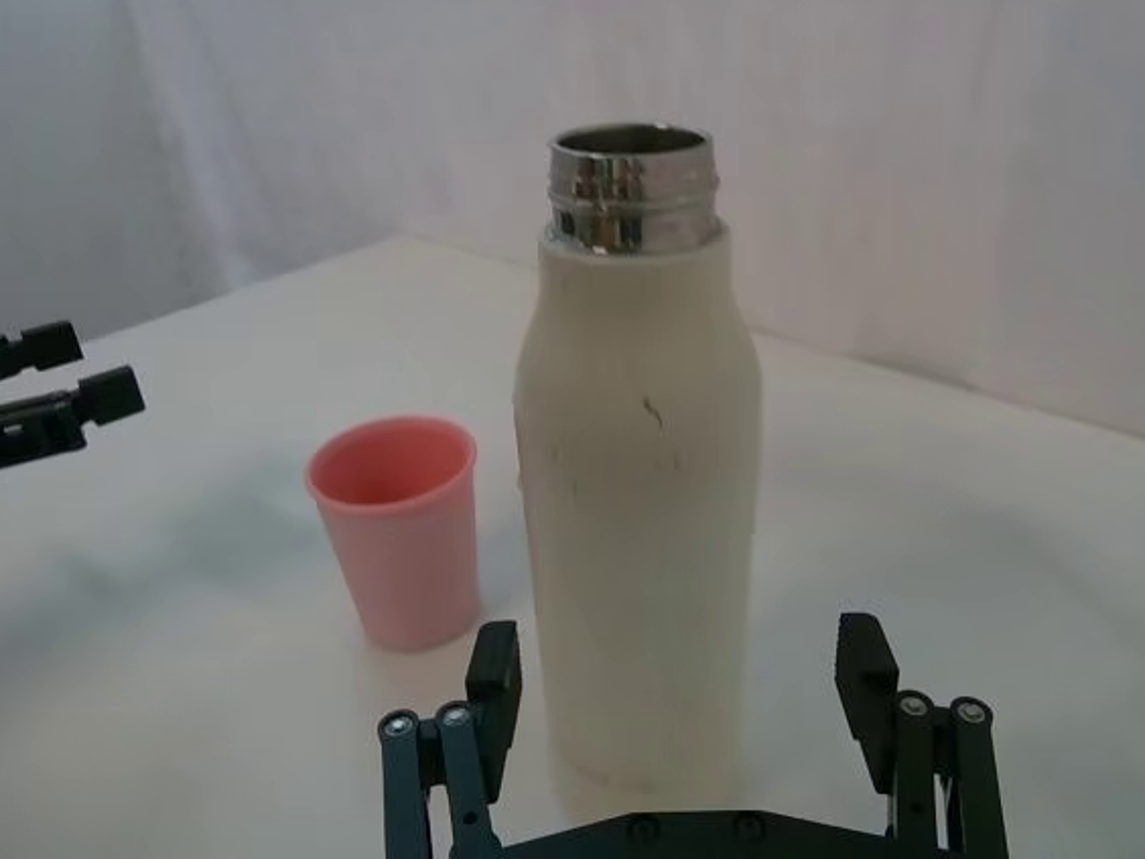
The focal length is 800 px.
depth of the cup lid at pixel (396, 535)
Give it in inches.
11.9
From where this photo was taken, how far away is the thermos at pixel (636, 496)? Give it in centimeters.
20.0
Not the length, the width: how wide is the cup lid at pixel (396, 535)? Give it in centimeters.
5.7
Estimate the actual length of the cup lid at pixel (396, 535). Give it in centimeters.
9.9
